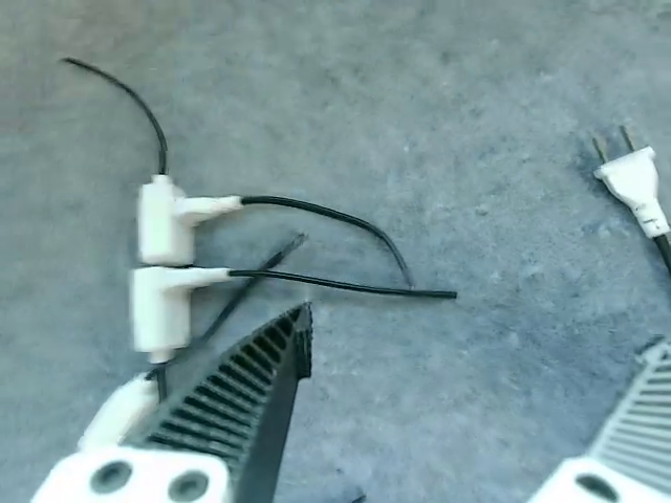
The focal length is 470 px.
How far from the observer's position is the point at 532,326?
24.3 cm

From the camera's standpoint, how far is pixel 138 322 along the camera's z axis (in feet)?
0.91

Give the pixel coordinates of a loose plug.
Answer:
[633,180]

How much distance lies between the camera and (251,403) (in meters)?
0.10

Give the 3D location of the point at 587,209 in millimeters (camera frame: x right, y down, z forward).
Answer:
(133, -20, 249)

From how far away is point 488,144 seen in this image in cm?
27.6

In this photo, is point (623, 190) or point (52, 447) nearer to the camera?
point (623, 190)

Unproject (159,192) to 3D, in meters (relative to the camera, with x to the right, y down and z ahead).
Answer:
(-0.108, -0.034, 0.294)

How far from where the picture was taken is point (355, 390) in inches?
10.51

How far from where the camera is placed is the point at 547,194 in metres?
0.26

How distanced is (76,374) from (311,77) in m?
0.27

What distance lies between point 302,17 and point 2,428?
14.56 inches

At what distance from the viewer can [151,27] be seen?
14.70 inches

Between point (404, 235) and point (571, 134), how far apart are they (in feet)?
0.35

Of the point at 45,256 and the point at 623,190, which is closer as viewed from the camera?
the point at 623,190

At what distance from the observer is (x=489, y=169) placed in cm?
27.2
